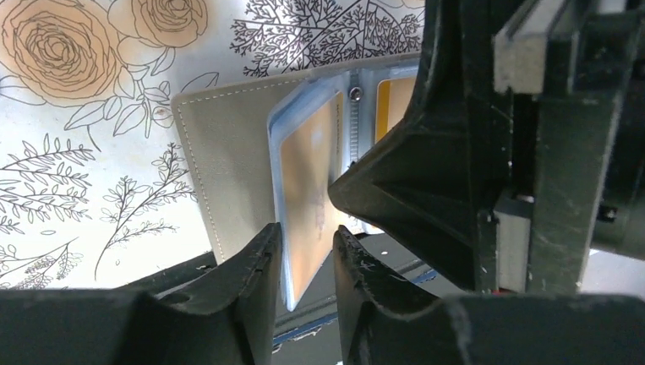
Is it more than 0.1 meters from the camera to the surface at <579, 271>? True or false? false
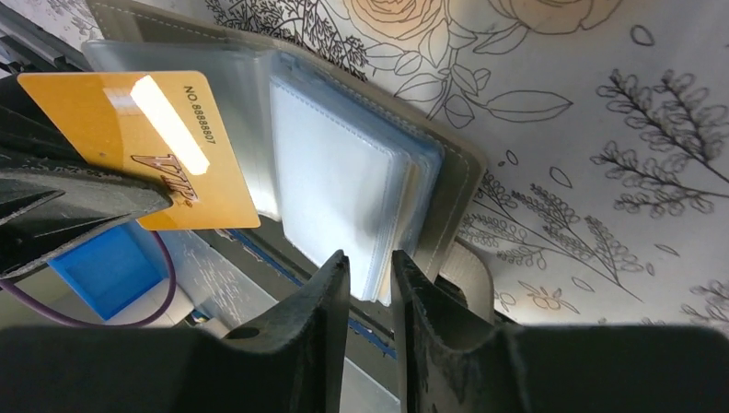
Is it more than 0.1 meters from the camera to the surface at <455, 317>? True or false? false
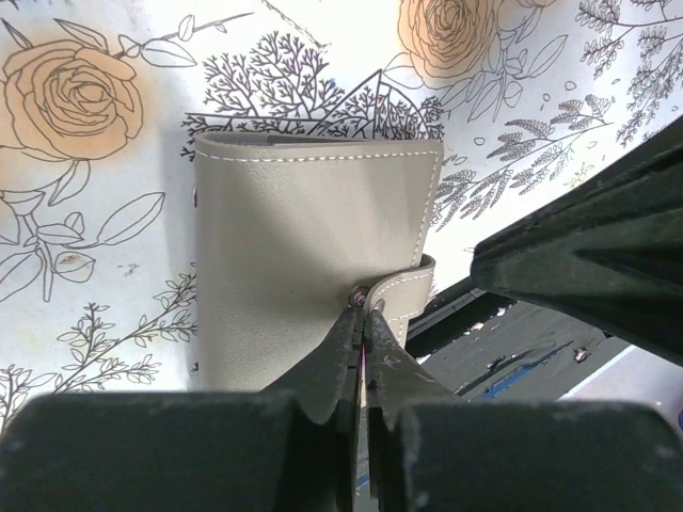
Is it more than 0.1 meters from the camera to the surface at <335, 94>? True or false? true
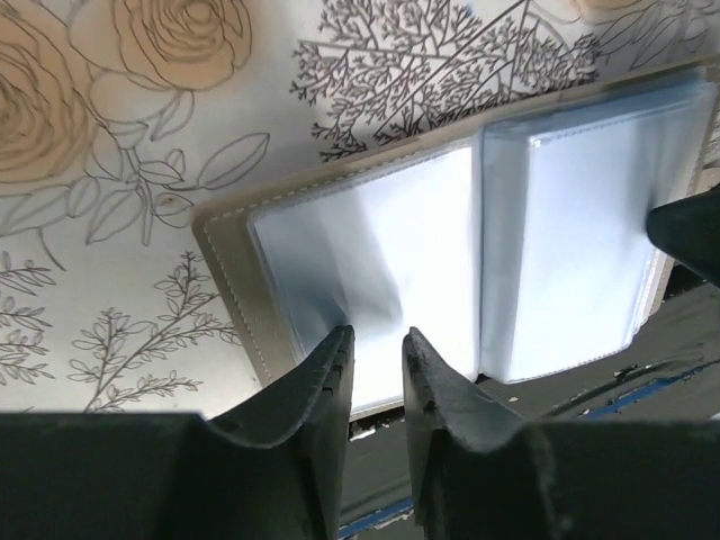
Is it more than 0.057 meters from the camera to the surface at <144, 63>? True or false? true
